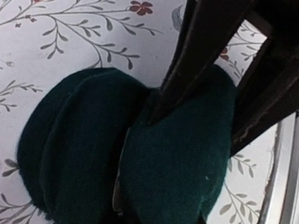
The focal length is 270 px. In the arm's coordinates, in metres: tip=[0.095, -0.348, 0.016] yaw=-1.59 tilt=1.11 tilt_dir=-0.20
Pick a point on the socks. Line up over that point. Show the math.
Socks: pixel (88, 150)
Spot straight below the gripper: (169, 220)
Error right in the image ≈ -0.032 m
Error up in the image ≈ 0.024 m
Image right, in the arm's axes = (cos(yaw), sin(yaw)) = (cos(-1.59), sin(-1.59)) = (-0.019, -1.000)
Image up, in the arm's axes = (-sin(yaw), cos(yaw)) = (1.000, -0.019)
Move = error right × image right + error up × image up = -0.032 × (-0.019, -1.000) + 0.024 × (1.000, -0.019) = (0.025, 0.032) m
Target = tip + move = (0.095, -0.348) + (0.025, 0.032) = (0.120, -0.316) m
Distance to move = √(0.025² + 0.032²) = 0.041 m
Lined up already (within 0.02 m)? 0.041 ≥ 0.02, so no
